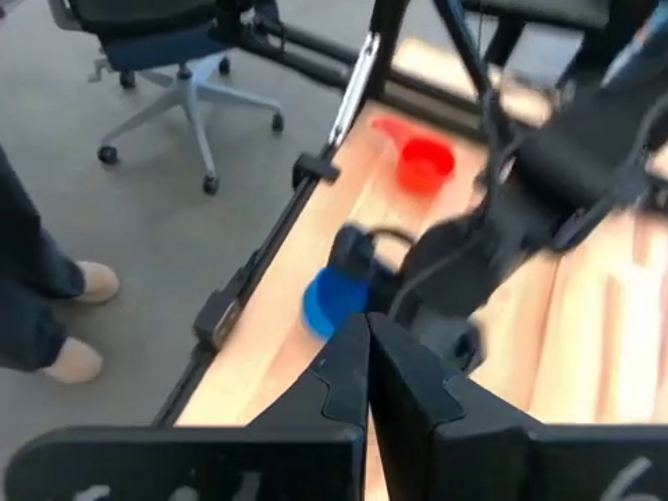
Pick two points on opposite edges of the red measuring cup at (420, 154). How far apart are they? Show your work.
Actual span: about 11.0 cm
Edges: (405, 121), (437, 191)
Apparent span = sqrt((437 - 405)^2 + (191 - 121)^2) = 77 px
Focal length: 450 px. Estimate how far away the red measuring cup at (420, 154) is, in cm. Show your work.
Depth = focal length * actual span / apparent span = 450 * 11.0 / 77 = 64.3 cm
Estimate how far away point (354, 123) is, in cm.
67.4
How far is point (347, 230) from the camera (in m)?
0.404
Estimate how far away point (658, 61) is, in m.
0.291
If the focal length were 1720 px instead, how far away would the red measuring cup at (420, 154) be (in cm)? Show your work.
Depth = focal length * actual span / apparent span = 1720 * 11.0 / 77 = 245.7 cm
